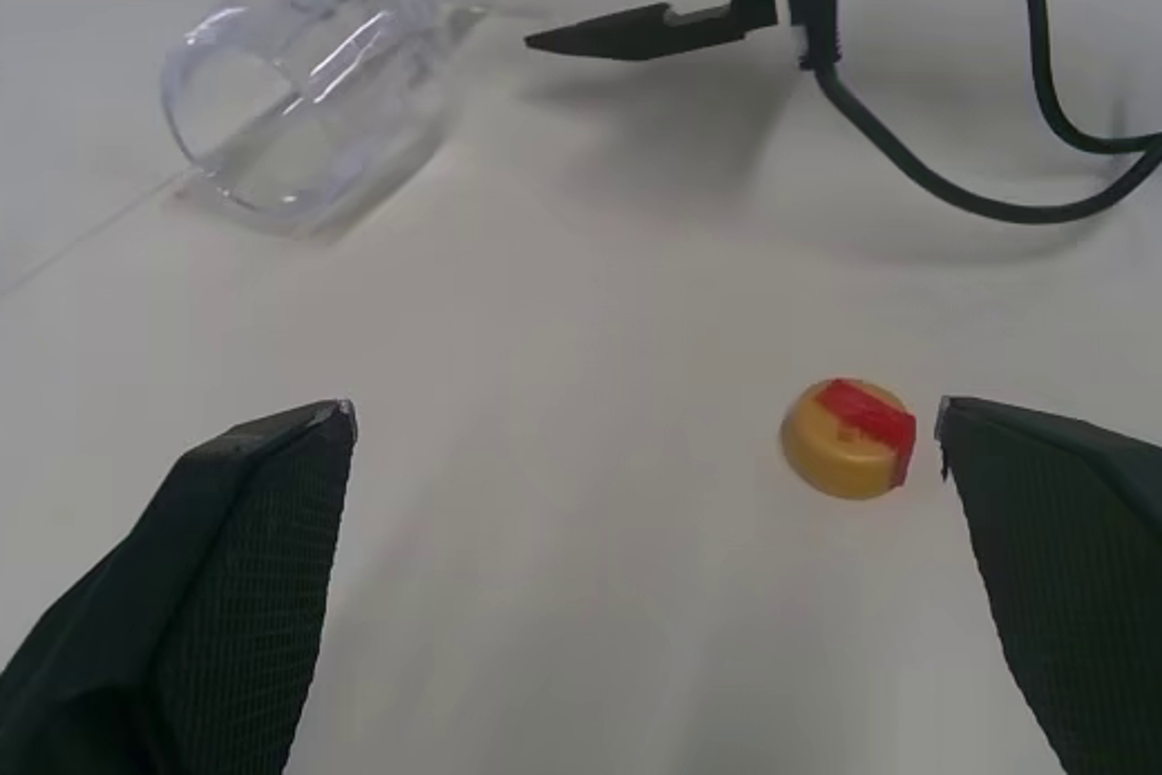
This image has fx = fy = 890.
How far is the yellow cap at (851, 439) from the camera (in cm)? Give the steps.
True size ≈ 3.1 cm
Opposite edges: (783, 439), (912, 439)
Size in pixels = 912 - 783 = 129 px
Depth = focal length × true size / size in pixels = 890 × 3.1 / 129 = 21.4 cm
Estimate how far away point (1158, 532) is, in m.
0.067
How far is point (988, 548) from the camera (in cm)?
9.1
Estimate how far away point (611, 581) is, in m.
0.198
